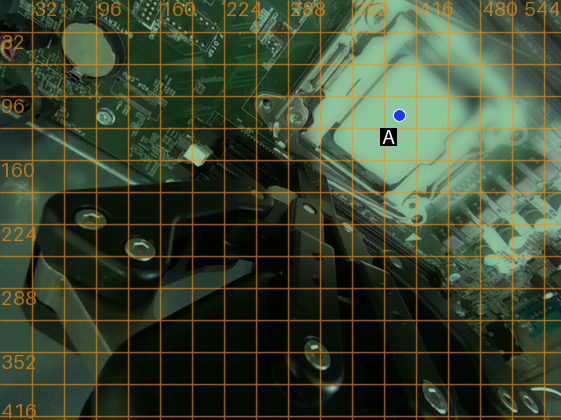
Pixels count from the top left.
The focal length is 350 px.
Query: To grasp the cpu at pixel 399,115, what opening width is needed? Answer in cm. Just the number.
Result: 4.4
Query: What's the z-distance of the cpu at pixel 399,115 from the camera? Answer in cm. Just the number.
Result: 13.9
